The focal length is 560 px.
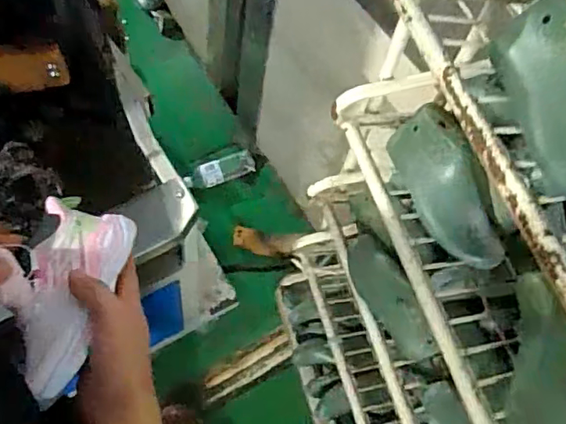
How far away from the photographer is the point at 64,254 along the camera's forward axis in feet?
1.653

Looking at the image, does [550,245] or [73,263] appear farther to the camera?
[73,263]

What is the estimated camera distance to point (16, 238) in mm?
498

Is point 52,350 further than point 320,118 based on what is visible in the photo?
No

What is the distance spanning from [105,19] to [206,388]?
102.6 cm

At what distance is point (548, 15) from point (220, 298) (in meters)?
1.048

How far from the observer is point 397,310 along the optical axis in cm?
78.1

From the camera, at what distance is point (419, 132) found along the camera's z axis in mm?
638

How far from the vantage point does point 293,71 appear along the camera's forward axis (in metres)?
1.624

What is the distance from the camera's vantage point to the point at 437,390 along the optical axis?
0.750m

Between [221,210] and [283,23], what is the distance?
55.8 centimetres

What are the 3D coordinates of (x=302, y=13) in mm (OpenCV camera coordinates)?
(48, -521, 1440)

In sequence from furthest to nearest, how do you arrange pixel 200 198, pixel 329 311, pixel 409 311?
pixel 200 198 → pixel 329 311 → pixel 409 311

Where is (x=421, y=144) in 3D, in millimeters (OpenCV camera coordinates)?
(149, -76, 626)

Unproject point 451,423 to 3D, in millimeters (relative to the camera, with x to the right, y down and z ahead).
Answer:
(203, 258, 736)

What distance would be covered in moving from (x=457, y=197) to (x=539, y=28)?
0.709ft

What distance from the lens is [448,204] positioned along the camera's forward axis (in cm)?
62.2

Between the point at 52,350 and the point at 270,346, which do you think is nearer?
the point at 52,350

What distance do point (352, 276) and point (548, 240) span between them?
1.413 feet

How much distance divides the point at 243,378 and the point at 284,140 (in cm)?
77.1

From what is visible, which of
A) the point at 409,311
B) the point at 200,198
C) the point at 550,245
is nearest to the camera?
the point at 550,245

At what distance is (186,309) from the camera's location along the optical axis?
3.943 ft

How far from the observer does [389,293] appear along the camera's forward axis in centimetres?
77.9
